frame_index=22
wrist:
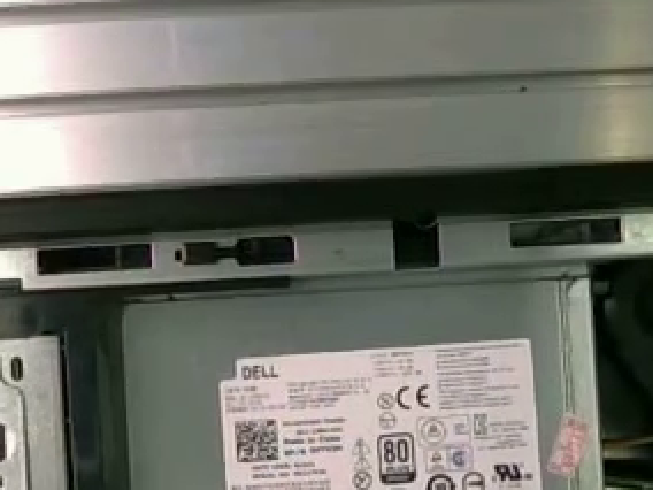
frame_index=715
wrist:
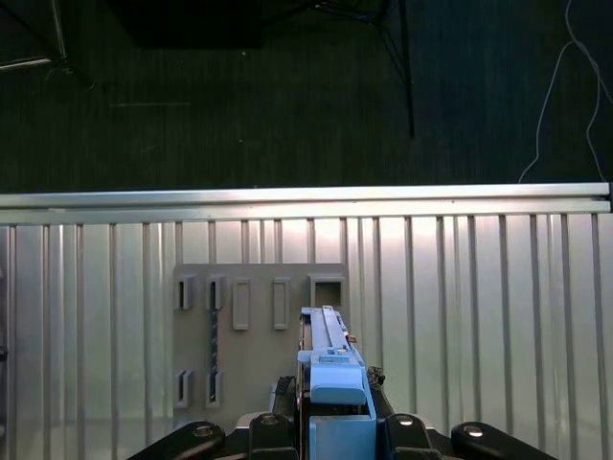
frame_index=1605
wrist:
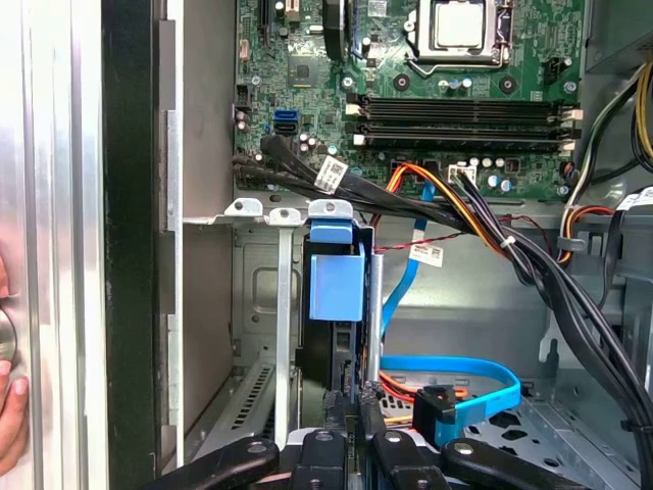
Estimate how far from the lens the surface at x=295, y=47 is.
0.290 m
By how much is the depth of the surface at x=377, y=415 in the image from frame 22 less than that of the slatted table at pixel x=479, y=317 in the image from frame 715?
0.244 m
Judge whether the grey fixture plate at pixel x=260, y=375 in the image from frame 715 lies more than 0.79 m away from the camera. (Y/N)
N
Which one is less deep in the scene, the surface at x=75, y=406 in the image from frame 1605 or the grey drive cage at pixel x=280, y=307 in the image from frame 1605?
The grey drive cage at pixel x=280, y=307 in the image from frame 1605
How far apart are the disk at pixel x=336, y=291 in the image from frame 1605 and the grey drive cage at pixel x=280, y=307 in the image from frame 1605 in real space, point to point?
0.024 m
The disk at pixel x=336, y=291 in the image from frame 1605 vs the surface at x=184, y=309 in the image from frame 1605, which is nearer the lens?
The disk at pixel x=336, y=291 in the image from frame 1605
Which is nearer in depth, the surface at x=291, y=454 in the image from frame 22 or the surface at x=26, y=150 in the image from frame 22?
The surface at x=291, y=454 in the image from frame 22
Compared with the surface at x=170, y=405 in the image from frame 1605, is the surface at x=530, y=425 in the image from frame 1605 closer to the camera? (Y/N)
N
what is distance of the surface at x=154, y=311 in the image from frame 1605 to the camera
0.150 m
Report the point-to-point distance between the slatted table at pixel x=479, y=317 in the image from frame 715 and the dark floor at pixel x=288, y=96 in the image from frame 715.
1.035 m
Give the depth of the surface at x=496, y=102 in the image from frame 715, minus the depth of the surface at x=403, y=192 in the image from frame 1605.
1.021 m
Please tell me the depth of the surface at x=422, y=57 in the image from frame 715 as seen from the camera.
1.302 m
